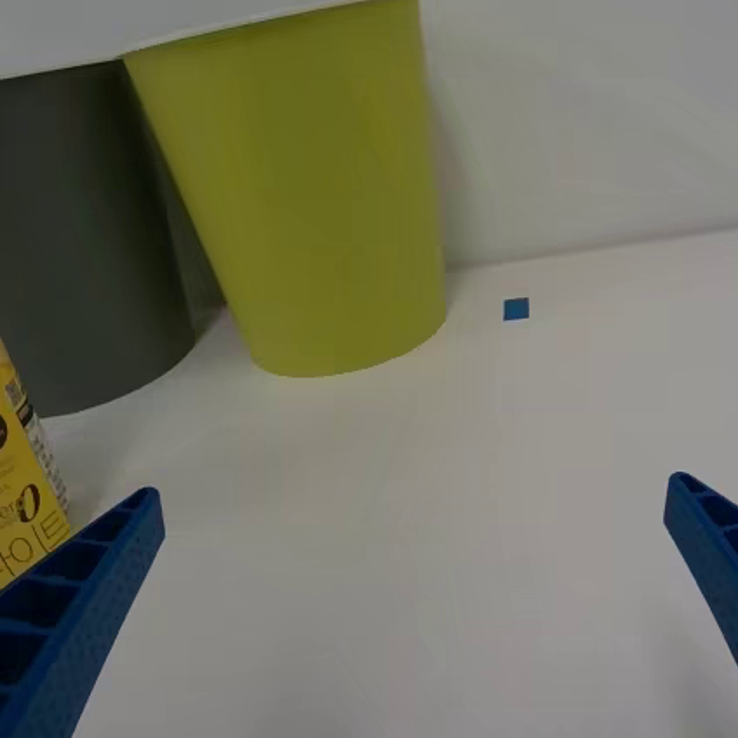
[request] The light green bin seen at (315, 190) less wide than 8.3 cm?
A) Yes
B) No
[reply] B
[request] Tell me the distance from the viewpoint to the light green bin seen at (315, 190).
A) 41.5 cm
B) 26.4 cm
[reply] A
